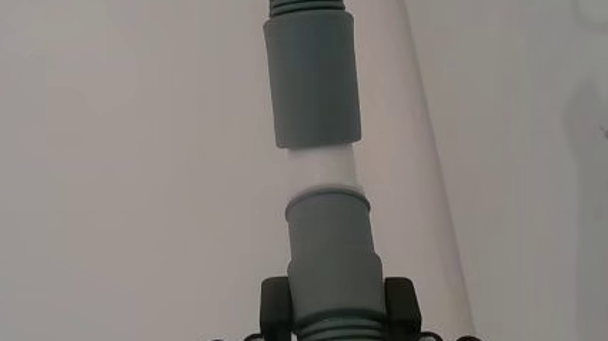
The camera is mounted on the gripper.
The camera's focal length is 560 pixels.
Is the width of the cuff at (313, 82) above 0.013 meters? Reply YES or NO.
YES
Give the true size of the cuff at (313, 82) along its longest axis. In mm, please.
40 millimeters
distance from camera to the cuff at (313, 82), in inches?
6.6 inches
